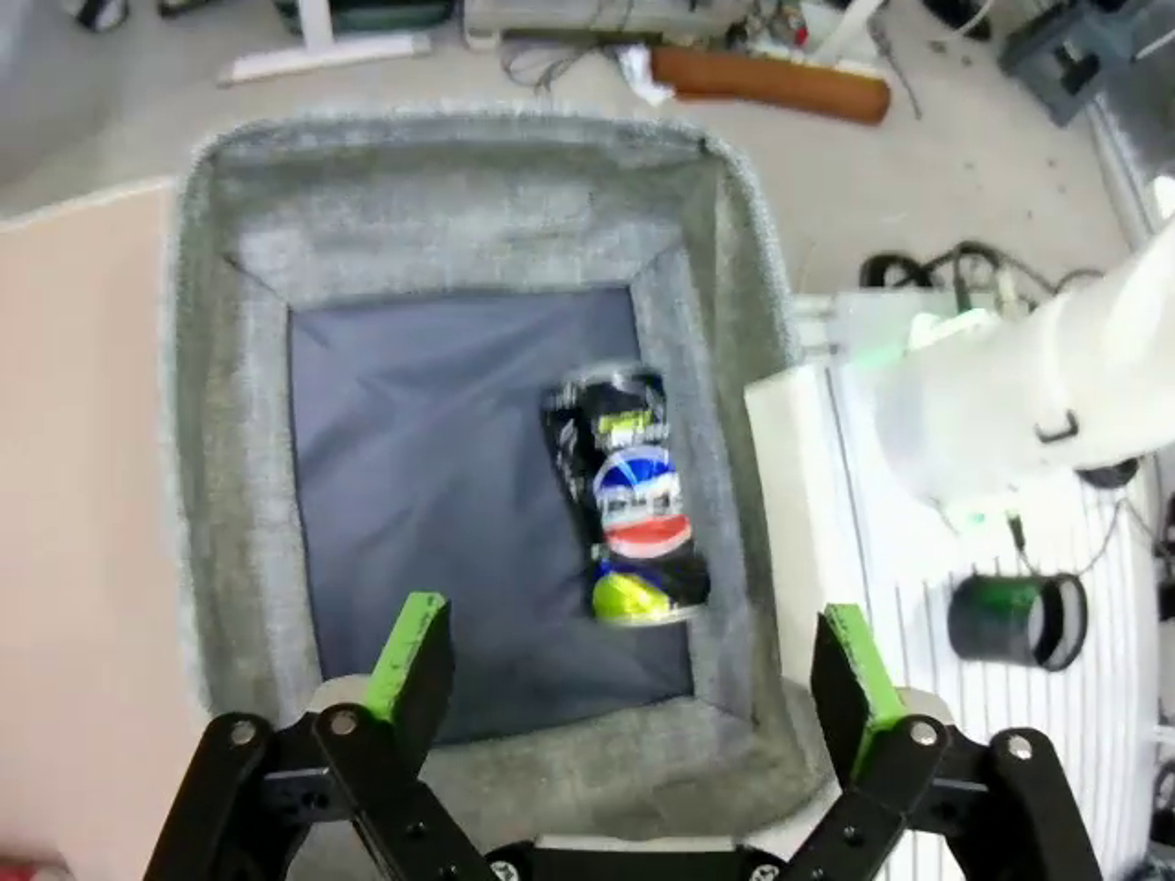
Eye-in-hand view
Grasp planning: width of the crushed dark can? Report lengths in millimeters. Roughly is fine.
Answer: Just about 44 mm.
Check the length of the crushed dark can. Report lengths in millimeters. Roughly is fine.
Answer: 102 mm, roughly.
